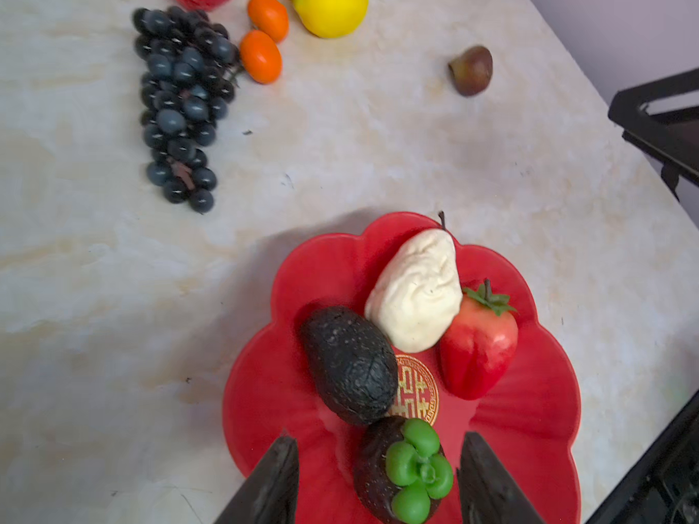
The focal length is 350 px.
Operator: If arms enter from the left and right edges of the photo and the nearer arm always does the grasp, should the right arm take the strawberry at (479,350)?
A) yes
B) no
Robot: A
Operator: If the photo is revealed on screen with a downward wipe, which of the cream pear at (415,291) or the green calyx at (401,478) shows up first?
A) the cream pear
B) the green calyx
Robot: A
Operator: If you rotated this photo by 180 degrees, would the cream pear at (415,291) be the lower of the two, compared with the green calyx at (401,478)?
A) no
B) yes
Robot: B
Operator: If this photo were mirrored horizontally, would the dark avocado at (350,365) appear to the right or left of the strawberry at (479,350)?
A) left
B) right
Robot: B
